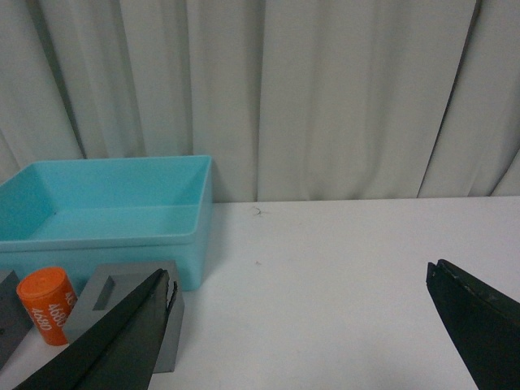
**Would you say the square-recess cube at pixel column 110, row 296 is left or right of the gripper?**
Easy: left.

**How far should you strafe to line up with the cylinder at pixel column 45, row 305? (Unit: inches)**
That's 9.2in left.

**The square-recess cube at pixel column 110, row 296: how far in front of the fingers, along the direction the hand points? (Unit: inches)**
About 6.7in along the axis.

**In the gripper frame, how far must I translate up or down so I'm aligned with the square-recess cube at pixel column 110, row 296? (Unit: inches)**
It's 7.6in down in the gripper's frame.

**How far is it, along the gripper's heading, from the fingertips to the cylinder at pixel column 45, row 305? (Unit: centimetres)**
Roughly 15.7cm ahead of the tips.

